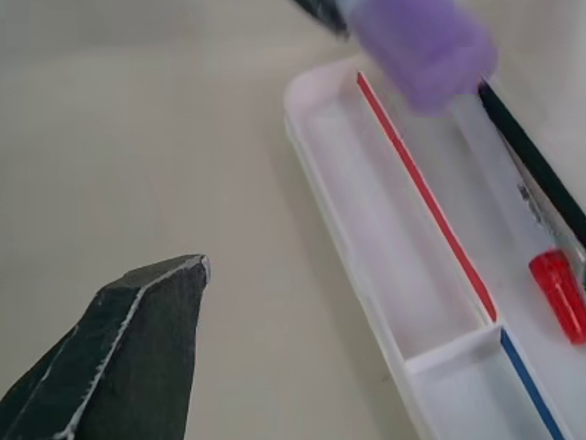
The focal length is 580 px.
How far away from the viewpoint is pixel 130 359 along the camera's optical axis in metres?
0.072

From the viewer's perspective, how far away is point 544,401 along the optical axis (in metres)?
0.177

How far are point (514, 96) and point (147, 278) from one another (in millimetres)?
198

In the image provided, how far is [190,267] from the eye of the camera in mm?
95

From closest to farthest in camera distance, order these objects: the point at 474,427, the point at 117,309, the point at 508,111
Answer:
the point at 117,309
the point at 474,427
the point at 508,111

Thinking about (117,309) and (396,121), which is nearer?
(117,309)

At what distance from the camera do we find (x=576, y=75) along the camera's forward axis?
20.0 cm

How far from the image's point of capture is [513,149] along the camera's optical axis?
0.747 ft

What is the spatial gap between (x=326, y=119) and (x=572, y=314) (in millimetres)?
126

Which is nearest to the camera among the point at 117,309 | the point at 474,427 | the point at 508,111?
the point at 117,309

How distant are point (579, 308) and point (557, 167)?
0.060 meters

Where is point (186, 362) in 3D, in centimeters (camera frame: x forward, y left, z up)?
(9.3, 1.6, -2.2)

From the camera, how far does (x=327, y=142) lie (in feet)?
0.806

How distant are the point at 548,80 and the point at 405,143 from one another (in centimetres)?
6.1

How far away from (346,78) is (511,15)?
0.242 feet

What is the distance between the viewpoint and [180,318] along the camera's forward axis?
9.1 centimetres

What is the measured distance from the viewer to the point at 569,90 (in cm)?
20.6

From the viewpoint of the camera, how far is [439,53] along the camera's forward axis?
14.4cm

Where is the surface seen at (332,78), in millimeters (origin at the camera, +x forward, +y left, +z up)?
(257, -18, 62)

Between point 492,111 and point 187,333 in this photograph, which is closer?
point 187,333

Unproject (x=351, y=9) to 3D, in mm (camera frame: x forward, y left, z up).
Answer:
(162, -16, 59)

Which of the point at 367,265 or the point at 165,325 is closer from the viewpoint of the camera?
the point at 165,325

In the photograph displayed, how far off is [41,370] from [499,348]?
0.526 ft
